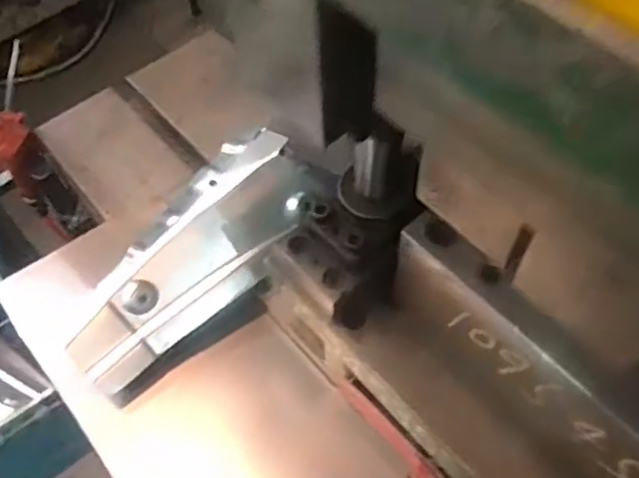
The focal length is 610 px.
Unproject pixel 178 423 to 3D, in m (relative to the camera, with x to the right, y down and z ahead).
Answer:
(-0.136, 0.177, 0.590)

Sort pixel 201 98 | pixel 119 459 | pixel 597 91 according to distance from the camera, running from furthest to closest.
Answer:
pixel 201 98 > pixel 119 459 > pixel 597 91

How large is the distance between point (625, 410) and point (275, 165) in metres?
0.379

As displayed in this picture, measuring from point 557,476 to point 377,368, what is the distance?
0.140 m

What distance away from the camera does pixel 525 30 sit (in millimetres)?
156

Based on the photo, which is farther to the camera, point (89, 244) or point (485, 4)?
point (89, 244)

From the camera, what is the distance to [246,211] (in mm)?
608

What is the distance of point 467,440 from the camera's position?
43.5cm

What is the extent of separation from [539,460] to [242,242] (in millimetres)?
326

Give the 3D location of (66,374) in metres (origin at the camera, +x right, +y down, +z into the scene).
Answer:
(-0.232, 0.124, 0.563)

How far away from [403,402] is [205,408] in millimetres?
228

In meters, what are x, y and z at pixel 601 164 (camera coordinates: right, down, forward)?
(0.074, -0.020, 0.161)

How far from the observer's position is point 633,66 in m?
0.138

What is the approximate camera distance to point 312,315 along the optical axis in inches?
19.21

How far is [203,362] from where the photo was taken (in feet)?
1.986

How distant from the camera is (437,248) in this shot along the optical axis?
0.390m

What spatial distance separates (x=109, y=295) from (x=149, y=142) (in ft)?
0.828

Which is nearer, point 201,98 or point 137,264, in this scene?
point 137,264

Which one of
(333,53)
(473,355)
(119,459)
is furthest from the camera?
(119,459)

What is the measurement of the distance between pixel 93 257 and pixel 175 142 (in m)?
0.190

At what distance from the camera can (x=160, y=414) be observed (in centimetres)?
58.6

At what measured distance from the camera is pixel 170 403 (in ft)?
1.938
